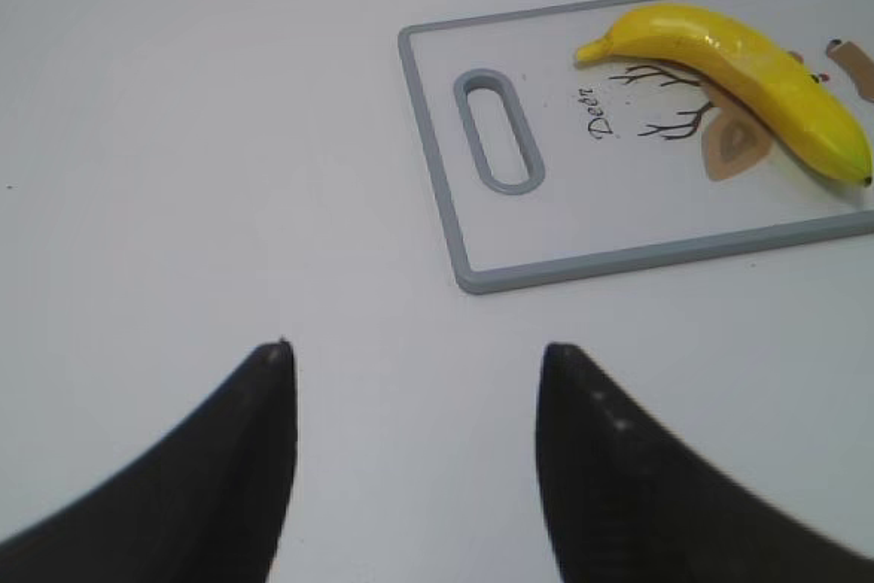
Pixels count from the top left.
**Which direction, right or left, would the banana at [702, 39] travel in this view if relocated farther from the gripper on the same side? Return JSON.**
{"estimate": "right"}

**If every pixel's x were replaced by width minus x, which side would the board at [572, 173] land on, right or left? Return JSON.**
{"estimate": "left"}

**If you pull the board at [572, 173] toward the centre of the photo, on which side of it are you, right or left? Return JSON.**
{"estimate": "left"}

